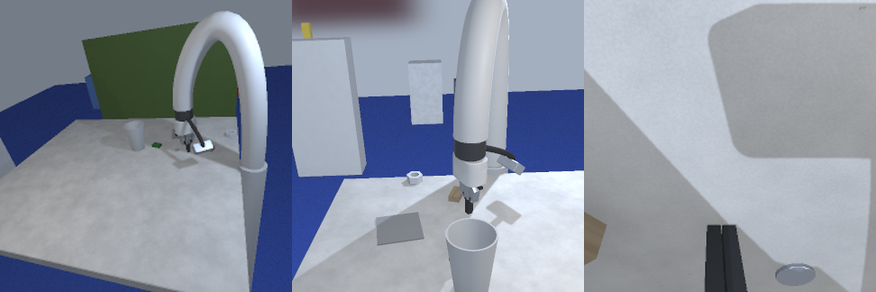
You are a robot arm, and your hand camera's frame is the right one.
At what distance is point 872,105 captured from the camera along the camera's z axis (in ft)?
0.308

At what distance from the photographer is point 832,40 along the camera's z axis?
80mm

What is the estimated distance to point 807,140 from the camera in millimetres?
102

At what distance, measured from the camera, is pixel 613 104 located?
90 millimetres

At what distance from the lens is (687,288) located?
6.62 inches
